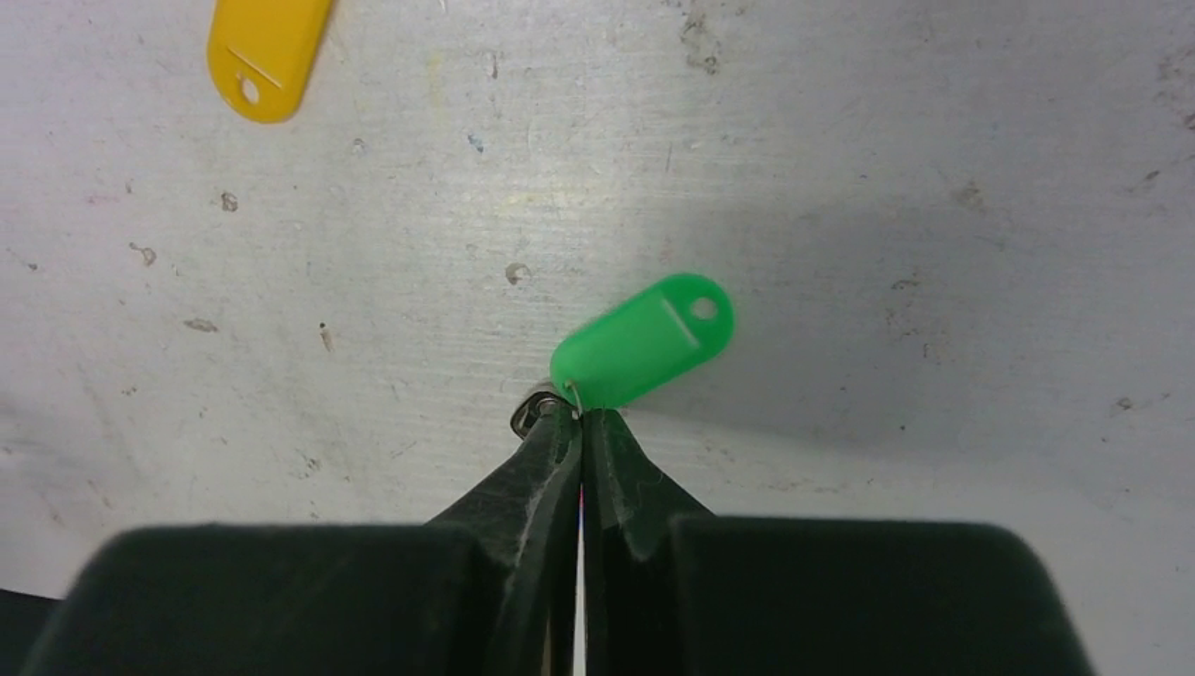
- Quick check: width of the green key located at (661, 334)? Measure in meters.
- 0.022 m
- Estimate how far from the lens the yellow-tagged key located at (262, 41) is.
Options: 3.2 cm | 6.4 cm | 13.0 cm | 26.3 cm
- 13.0 cm
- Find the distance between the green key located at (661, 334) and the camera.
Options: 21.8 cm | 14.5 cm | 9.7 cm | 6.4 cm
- 14.5 cm
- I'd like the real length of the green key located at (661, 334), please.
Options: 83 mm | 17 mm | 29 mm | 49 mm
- 49 mm
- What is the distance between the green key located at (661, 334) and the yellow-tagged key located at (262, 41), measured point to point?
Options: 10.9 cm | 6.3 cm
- 10.9 cm
